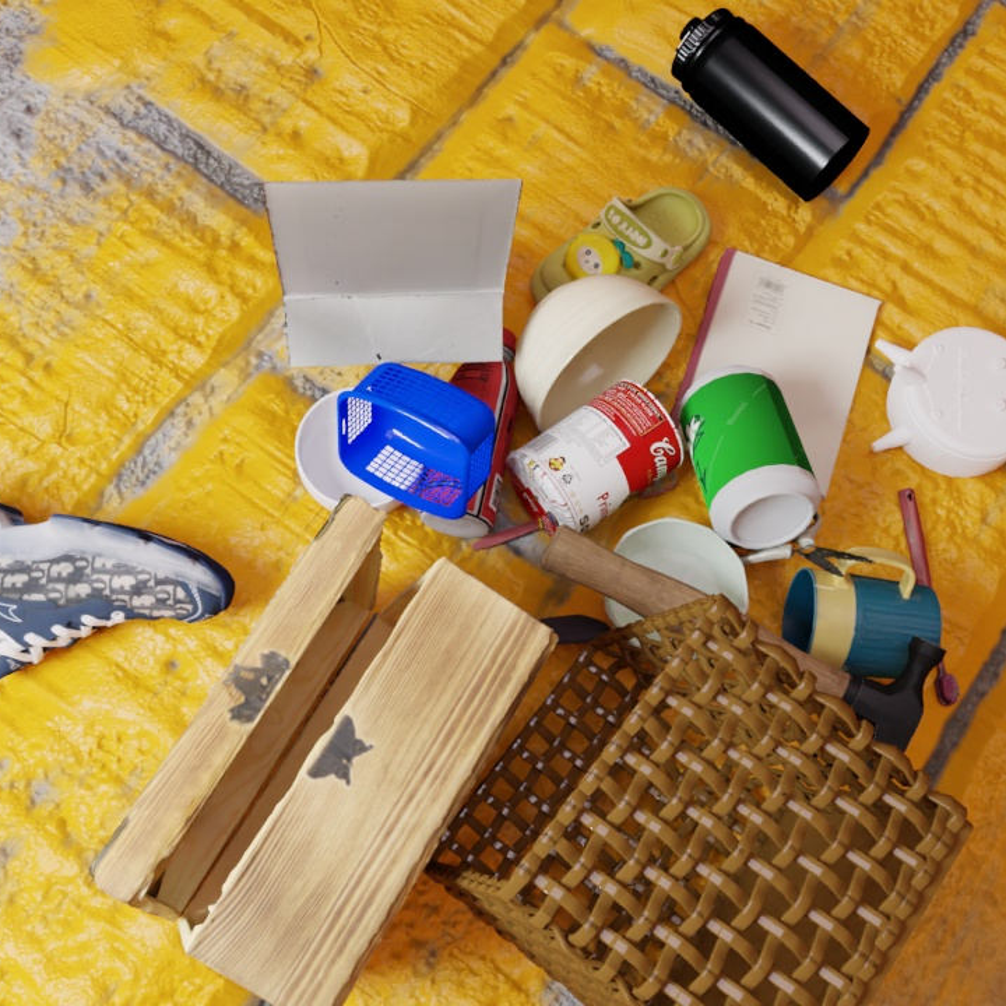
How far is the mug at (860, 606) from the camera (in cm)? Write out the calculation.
Edge pixels: (782, 614), (941, 614)
Physical size ≈ 12.6 cm
Size in the image = 941 − 782 = 159 px
Focal length ≈ 1280 px
Depth = focal length × physical size ÷ size in the image = 1280 × 12.6 ÷ 159 = 101.4 cm
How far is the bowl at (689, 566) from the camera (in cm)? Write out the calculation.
Edge pixels: (604, 598), (749, 598)
Physical size ≈ 11.6 cm
Size in the image = 749 − 604 = 145 px
Depth = focal length × physical size ÷ size in the image = 1280 × 11.6 ÷ 145 = 102.4 cm
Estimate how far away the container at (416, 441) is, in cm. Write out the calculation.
Edge pixels: (338, 399), (488, 474)
Physical size ≈ 12.6 cm
Size in the image = √((488 − 338)² + (474 − 399)²) = 168 px
Depth = focal length × physical size ÷ size in the image = 1280 × 12.6 ÷ 168 = 96.0 cm
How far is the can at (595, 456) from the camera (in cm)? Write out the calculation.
Edge pixels: (526, 506), (668, 413)
Physical size ≈ 13.7 cm
Size in the image = √((668 − 526)² + (506 − 413)²) = 170 px
Depth = focal length × physical size ÷ size in the image = 1280 × 13.7 ÷ 170 = 103.2 cm
